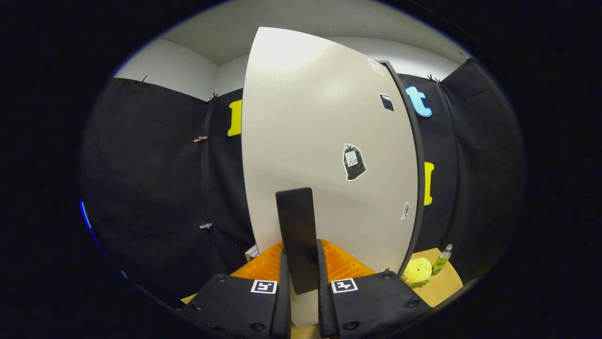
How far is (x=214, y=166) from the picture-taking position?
2.779 ft

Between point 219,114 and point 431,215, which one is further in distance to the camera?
point 219,114

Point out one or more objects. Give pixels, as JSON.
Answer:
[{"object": "yellow plush toy", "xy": [416, 270]}, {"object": "wooden tabletop", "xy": [444, 287]}, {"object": "white shoe cabinet door", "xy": [324, 117]}, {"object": "small green bottle", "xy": [442, 260]}, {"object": "flat black handle", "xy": [295, 226]}, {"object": "small white box", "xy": [252, 253]}]

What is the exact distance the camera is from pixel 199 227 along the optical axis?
742mm

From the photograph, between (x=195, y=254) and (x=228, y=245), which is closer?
(x=195, y=254)

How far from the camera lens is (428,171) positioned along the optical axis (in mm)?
693

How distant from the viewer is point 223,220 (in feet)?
2.726

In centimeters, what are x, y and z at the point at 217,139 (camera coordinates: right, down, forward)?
(-55.3, -26.3, 84.8)

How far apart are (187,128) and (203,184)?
445 mm

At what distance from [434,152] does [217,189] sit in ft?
4.413

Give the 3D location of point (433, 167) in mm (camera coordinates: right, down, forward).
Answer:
(767, -54, 681)

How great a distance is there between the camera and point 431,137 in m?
0.665

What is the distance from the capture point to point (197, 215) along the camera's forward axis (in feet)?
2.474

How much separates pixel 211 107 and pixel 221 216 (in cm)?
87.1

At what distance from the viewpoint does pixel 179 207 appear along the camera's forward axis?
2.140 feet

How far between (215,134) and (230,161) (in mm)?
261

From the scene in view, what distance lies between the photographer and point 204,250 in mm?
717
